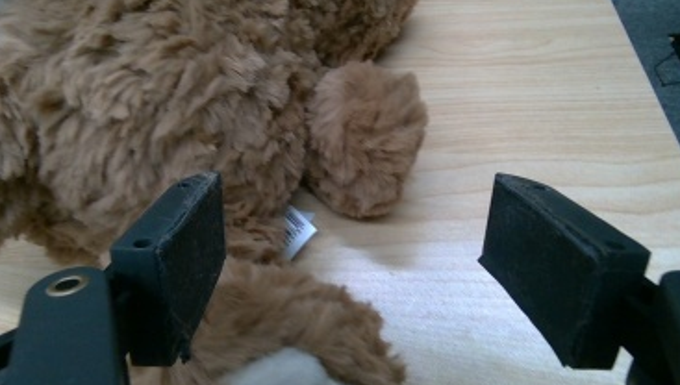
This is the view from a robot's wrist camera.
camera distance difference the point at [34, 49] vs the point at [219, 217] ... 2.2 cm
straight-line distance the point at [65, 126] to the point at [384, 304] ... 12.8 cm
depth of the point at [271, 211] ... 16.0 cm
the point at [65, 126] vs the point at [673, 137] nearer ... The point at [65, 126]
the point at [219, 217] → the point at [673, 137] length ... 20.9 cm
